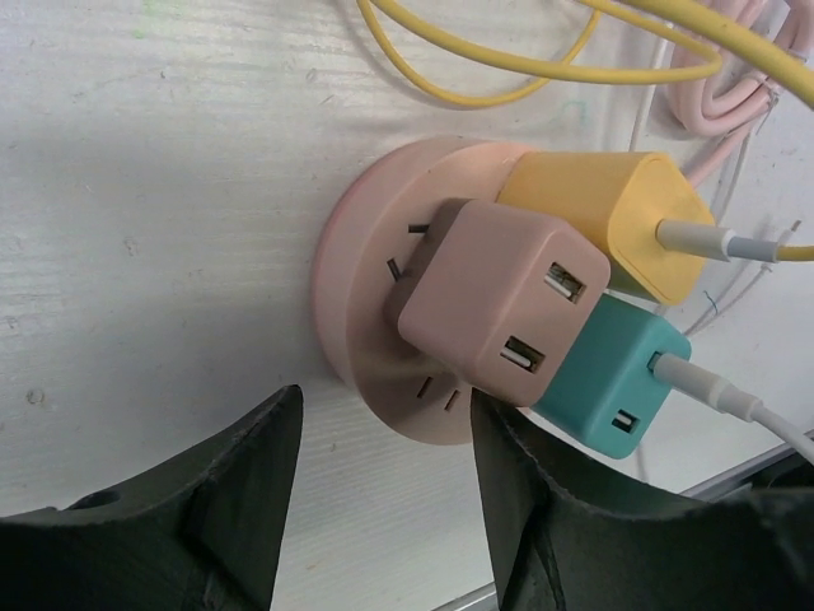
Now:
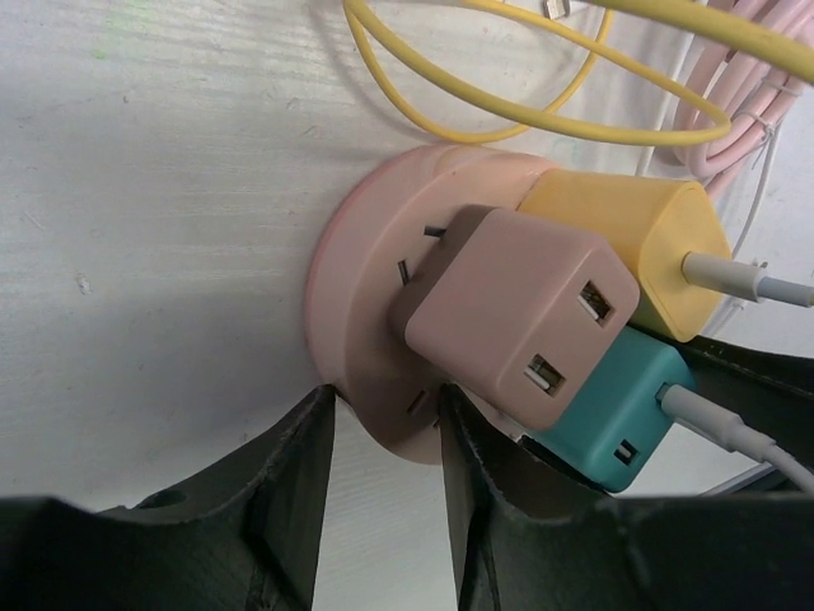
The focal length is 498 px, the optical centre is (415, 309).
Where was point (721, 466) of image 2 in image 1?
[755, 437]
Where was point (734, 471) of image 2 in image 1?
[769, 442]
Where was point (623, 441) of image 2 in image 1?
moved
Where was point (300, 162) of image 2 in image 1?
[321, 129]
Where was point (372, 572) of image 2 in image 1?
[405, 532]
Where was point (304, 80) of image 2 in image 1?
[321, 52]
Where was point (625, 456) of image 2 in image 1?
moved
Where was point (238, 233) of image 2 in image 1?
[267, 198]
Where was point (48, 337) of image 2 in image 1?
[102, 297]
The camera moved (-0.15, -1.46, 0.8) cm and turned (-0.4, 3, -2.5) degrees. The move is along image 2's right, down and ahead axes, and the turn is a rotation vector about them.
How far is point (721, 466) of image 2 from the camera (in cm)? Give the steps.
In image 1: (755, 437)
Lens distortion: small
Without the rotation = (755, 437) rotated by (0.4, -3, 2.5) degrees = (712, 443)
Parallax in y = 443 - 466 = -23 px
Pixels from centre = 443 - 309 = 134 px
Depth = (focal length · move down - pixels from centre · move ahead) / parallax = (498 · (-1.46) - 134 · 0.8) / (-23) = (-727.08 - 107.2) / (-23) = -834.28 / (-23) = 36.3 cm
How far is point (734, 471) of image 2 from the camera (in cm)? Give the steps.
In image 1: (769, 442)
Lens distortion: small
Without the rotation = (769, 442) rotated by (0.4, -3, 2.5) degrees = (725, 448)
Parallax in y = 448 - 471 = -23 px
Pixels from centre = 448 - 309 = 139 px
Depth = (focal length · move down - pixels from centre · move ahead) / parallax = (498 · (-1.46) - 139 · 0.8) / (-23) = (-727.08 - 111.2) / (-23) = -838.28 / (-23) = 36.4 cm
